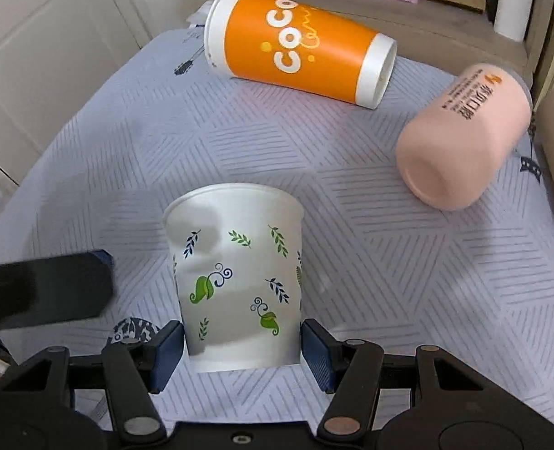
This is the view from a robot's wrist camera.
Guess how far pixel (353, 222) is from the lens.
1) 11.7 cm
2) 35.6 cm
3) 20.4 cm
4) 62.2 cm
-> 3) 20.4 cm
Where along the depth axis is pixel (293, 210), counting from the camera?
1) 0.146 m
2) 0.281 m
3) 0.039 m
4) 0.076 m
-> 1) 0.146 m
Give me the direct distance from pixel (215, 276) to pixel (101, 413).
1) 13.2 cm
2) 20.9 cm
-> 1) 13.2 cm
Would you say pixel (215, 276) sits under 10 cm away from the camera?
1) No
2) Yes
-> 1) No
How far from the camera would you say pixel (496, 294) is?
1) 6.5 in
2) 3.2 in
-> 1) 6.5 in
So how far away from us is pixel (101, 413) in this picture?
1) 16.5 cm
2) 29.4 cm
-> 1) 16.5 cm
